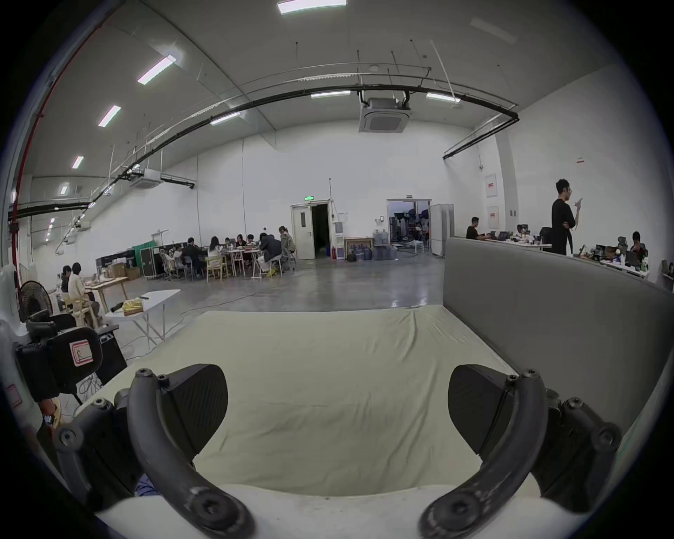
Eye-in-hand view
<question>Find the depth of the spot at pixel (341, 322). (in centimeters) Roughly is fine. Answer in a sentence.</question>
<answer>The distance between the lens and the spot at pixel (341, 322) is 127 centimeters.</answer>
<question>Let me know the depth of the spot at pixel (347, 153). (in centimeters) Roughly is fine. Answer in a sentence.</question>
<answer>The distance between the lens and the spot at pixel (347, 153) is 641 centimeters.</answer>
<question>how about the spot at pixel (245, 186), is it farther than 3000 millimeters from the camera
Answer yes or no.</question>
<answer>Yes</answer>
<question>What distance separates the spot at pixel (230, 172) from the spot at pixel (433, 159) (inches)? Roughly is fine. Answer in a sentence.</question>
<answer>The real-world distance between the spot at pixel (230, 172) and the spot at pixel (433, 159) is approximately 312 inches.</answer>
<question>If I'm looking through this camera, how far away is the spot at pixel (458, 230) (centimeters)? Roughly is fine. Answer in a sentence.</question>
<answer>Measured from the camera, the spot at pixel (458, 230) is 664 centimeters away.</answer>
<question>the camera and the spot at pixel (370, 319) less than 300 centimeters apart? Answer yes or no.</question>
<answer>Yes</answer>
